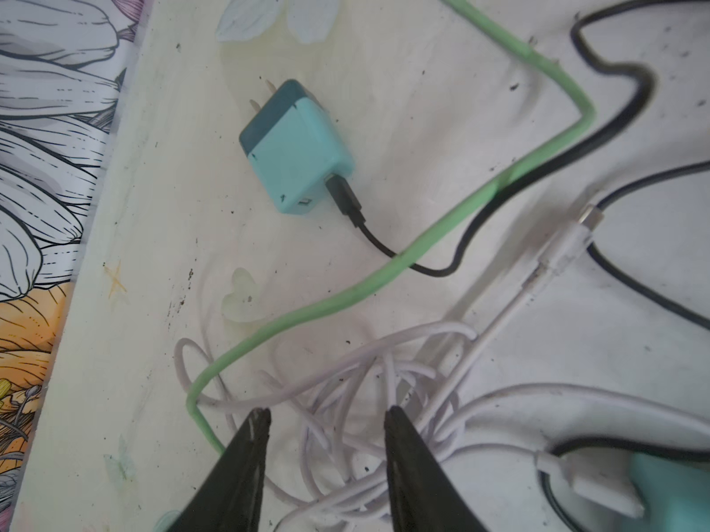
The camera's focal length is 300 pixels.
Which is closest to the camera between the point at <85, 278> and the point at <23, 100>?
Going with the point at <23, 100>.

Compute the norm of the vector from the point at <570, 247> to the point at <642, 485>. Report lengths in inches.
Looks like 2.9 inches.

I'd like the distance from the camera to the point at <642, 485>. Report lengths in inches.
4.3 inches, roughly.

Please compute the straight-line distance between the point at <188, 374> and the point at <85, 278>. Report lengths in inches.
It comes to 5.7 inches.

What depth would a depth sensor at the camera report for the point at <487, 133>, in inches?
Around 5.1 inches.

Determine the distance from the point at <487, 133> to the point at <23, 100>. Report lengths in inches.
Roughly 12.4 inches.

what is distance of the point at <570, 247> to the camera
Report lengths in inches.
The camera is 4.4 inches from the point at <570, 247>.

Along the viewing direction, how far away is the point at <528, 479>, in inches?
Maybe 5.2 inches.

